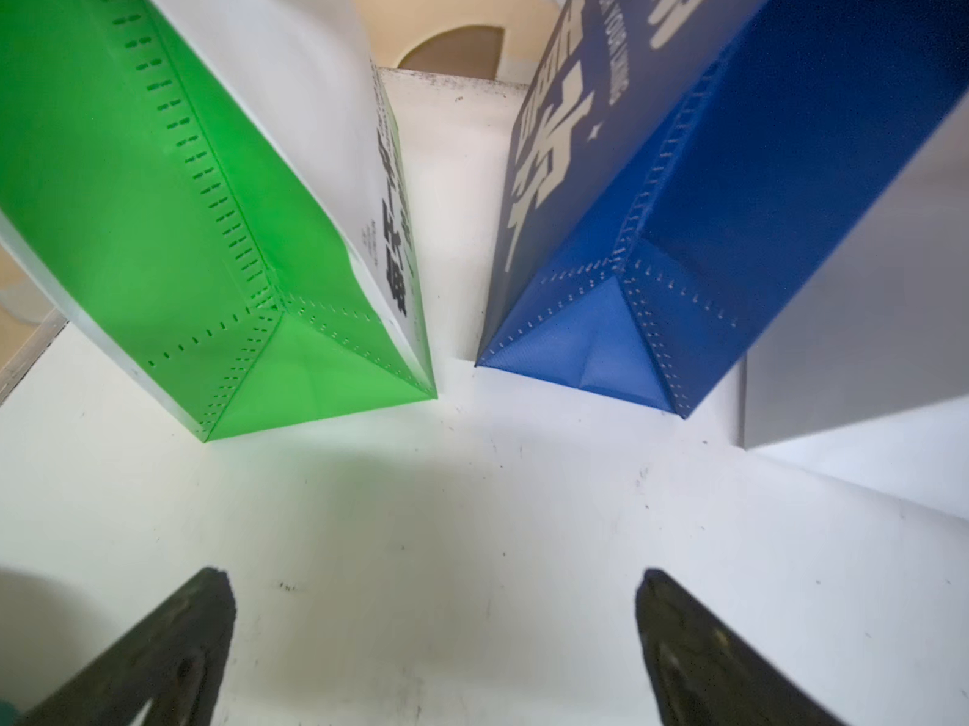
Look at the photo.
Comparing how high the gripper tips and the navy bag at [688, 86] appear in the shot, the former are lower.
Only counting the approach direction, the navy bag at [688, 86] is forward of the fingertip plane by 5.4 cm.
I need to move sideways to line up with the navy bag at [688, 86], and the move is 6.2 cm to the right.
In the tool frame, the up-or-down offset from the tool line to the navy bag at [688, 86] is 9.9 cm up.
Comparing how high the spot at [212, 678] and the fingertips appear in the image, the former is lower.
